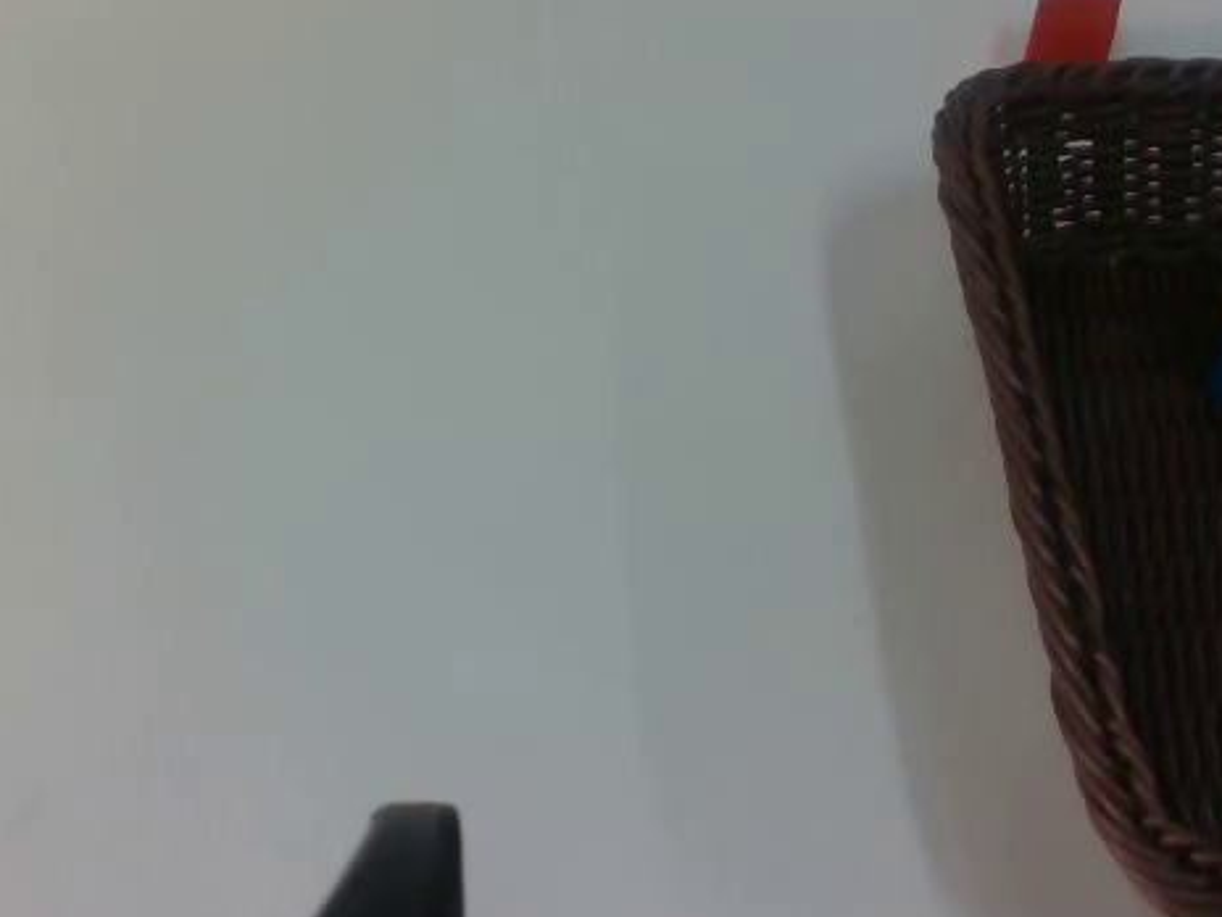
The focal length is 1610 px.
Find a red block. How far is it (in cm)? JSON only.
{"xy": [1078, 11], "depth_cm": 60.3}
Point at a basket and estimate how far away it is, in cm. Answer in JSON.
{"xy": [1117, 196], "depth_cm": 53.3}
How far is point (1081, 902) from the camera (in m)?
0.414
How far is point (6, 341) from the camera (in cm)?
55.1
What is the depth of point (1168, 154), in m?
0.525
